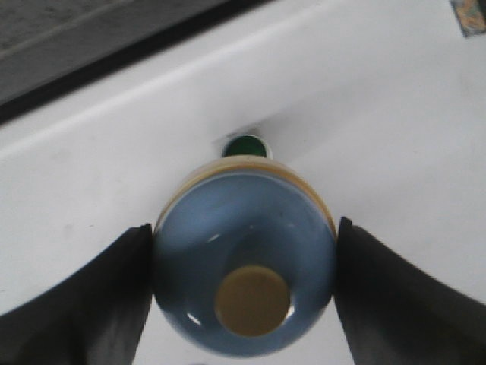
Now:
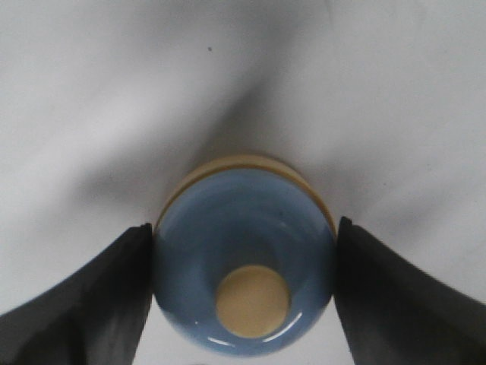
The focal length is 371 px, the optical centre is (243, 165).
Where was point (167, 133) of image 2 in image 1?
[383, 183]
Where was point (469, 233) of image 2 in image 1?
out of view
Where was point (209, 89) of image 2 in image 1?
[407, 167]
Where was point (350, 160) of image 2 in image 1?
[469, 219]
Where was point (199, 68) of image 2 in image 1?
[405, 157]
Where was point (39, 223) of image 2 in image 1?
hidden
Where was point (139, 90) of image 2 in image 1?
[375, 161]
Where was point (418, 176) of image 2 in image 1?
out of view
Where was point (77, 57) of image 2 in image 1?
[353, 140]
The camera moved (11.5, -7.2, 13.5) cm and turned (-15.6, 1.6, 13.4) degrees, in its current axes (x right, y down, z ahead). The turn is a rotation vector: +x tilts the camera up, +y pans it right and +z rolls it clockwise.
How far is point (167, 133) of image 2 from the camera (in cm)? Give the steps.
In image 1: (383, 183)
Lens distortion: small
Corrected for the turn = (383, 183) rotated by (15.6, -1.6, -13.4) degrees = (364, 49)
Disparity in x = 364 - 167 = 197 px
Pixels from centre = 364 - 243 = 121 px
Depth = (focal length · move right - pixels from centre · move ahead) / disparity = (371 · 11.5 - 121 · 13.5) / 197 = (4266.5 - 1633.5) / 197 = 2633 / 197 = 13.4 cm
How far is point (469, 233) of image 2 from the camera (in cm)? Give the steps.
In image 1: out of view, so can't triangulate
Depth ≈ 15.5 cm
